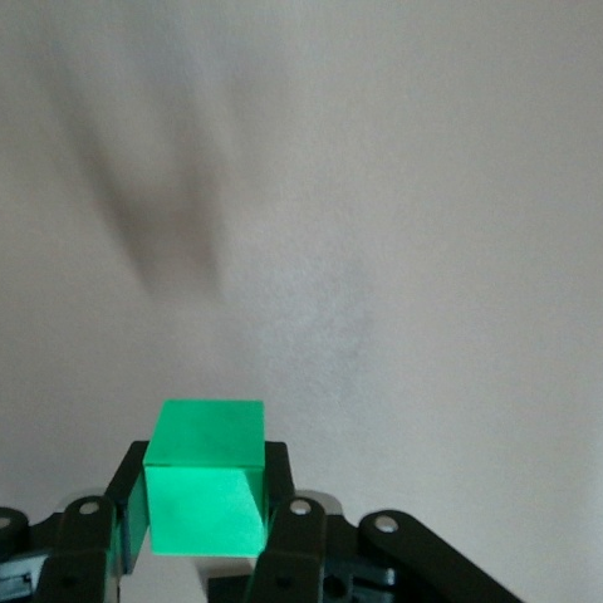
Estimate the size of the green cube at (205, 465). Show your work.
True span ≈ 4.5 cm
Endpoints: (205, 401), (205, 554)
Apparent span = 554 - 401 = 153 px
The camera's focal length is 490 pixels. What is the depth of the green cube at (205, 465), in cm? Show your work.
Depth = focal length · true span / apparent span = 490 · 4.5 / 153 = 14.4 cm
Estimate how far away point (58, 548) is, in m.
0.097
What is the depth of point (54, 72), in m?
0.194
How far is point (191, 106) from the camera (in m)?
0.200
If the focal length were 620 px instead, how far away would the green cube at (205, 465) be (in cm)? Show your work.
Depth = focal length · true span / apparent span = 620 · 4.5 / 153 = 18.2 cm
